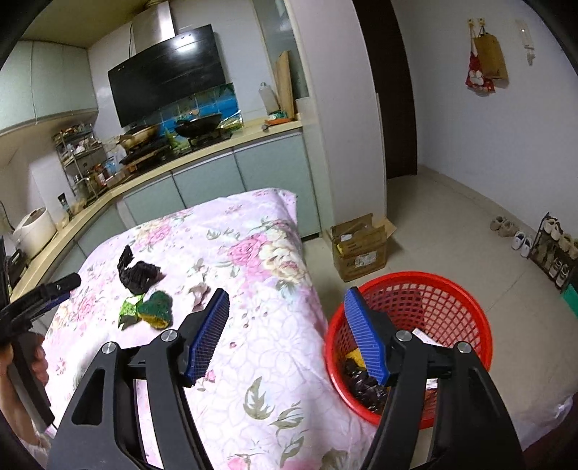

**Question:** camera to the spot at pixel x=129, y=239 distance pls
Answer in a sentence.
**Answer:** In camera coordinates, the spot at pixel x=129, y=239 has a depth of 52.1 cm.

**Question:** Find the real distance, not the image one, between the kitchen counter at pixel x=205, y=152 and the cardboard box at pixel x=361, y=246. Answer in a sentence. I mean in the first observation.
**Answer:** The actual distance between the kitchen counter at pixel x=205, y=152 and the cardboard box at pixel x=361, y=246 is close to 92.0 cm.

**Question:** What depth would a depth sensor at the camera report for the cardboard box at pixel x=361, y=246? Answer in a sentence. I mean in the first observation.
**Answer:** The distance from the camera to the cardboard box at pixel x=361, y=246 is 102.4 cm.

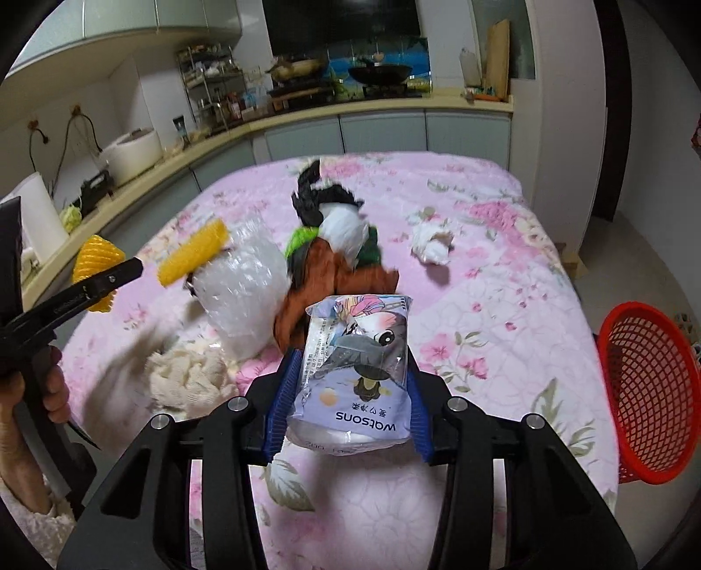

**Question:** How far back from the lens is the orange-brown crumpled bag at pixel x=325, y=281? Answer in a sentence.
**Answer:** Along the camera's viewing axis, the orange-brown crumpled bag at pixel x=325, y=281 is 16.0 cm out.

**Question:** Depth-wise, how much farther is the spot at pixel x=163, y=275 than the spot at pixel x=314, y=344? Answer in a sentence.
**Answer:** The spot at pixel x=163, y=275 is more remote from the camera than the spot at pixel x=314, y=344 by 10.6 cm.

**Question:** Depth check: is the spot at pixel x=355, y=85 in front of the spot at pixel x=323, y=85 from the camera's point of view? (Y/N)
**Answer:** N

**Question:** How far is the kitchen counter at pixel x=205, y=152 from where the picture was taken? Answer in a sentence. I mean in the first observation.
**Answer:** The kitchen counter at pixel x=205, y=152 sits 104.6 cm from the camera.

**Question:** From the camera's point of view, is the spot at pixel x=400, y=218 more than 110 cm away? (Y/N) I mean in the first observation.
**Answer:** Y

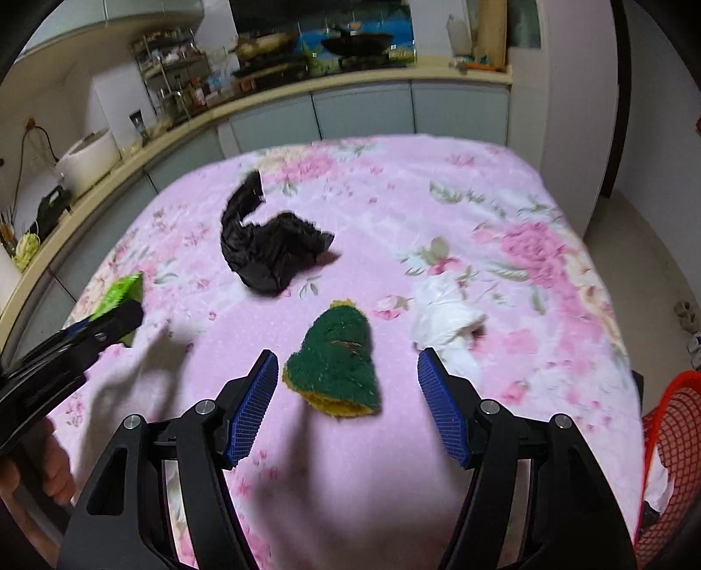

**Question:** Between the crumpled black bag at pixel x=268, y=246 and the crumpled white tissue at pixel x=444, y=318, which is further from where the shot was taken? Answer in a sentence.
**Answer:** Between the crumpled white tissue at pixel x=444, y=318 and the crumpled black bag at pixel x=268, y=246, the more distant from the lens is the crumpled black bag.

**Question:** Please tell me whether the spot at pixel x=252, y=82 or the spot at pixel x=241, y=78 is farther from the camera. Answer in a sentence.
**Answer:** Between the spot at pixel x=252, y=82 and the spot at pixel x=241, y=78, the more distant from the lens is the spot at pixel x=252, y=82.

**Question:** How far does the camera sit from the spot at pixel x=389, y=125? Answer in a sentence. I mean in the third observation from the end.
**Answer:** From where the picture was taken, the spot at pixel x=389, y=125 is about 174.1 cm away.

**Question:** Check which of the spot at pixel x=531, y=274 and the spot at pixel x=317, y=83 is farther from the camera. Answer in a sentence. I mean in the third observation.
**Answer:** Of the pair the spot at pixel x=531, y=274 and the spot at pixel x=317, y=83, the one farther out is the spot at pixel x=317, y=83.

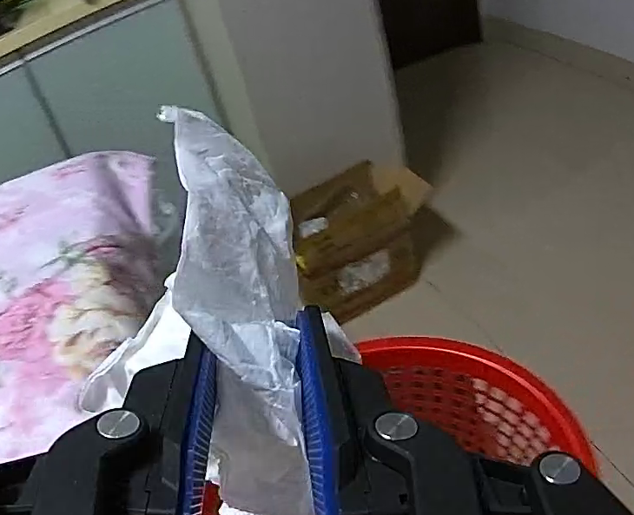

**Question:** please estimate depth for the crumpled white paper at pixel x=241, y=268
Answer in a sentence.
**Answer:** The crumpled white paper at pixel x=241, y=268 is at a depth of 11.5 cm.

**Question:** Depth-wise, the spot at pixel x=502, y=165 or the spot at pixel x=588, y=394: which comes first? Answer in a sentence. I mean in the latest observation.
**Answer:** Weighing the spot at pixel x=502, y=165 against the spot at pixel x=588, y=394 for camera distance, the nearer is the spot at pixel x=588, y=394.

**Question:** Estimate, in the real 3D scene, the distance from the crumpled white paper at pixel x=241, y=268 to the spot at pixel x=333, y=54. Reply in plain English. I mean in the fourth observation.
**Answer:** Straight-line distance, the crumpled white paper at pixel x=241, y=268 to the spot at pixel x=333, y=54: 98.0 cm.

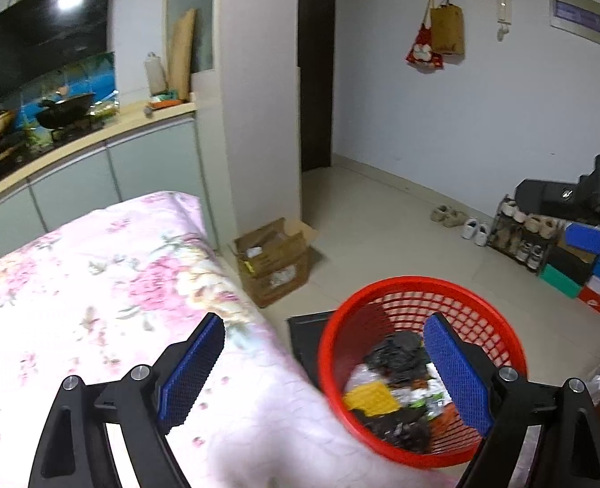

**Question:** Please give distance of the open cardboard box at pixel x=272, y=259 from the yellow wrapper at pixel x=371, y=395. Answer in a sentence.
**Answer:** Measured point to point, the open cardboard box at pixel x=272, y=259 and the yellow wrapper at pixel x=371, y=395 are 82.1 cm apart.

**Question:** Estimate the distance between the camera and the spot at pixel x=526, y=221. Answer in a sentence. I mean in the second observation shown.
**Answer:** The spot at pixel x=526, y=221 appears at a camera distance of 27.4 cm.

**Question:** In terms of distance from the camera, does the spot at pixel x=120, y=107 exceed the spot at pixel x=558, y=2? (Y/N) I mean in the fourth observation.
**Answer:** N

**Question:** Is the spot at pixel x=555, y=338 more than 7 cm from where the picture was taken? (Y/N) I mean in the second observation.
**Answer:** Y

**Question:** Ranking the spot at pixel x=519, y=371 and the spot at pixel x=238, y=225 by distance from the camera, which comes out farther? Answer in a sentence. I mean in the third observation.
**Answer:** Checking the spot at pixel x=519, y=371 against the spot at pixel x=238, y=225, the farther from the camera turns out to be the spot at pixel x=238, y=225.

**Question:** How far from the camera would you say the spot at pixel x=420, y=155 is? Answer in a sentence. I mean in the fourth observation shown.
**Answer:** The spot at pixel x=420, y=155 lies at roughly 161.7 cm from the camera.

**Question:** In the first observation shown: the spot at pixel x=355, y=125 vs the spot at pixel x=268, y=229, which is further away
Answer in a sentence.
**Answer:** When the spot at pixel x=355, y=125 and the spot at pixel x=268, y=229 are compared by camera distance, the farther is the spot at pixel x=355, y=125.

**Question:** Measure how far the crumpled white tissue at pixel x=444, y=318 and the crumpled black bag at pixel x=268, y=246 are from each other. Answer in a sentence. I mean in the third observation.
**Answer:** Between the crumpled white tissue at pixel x=444, y=318 and the crumpled black bag at pixel x=268, y=246, the distance is 12.3 cm.

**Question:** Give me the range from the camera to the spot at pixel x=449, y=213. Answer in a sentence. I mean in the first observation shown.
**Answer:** The spot at pixel x=449, y=213 has a depth from the camera of 135.7 cm.

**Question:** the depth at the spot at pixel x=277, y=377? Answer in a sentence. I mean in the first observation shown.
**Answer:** The depth of the spot at pixel x=277, y=377 is 18.1 cm.

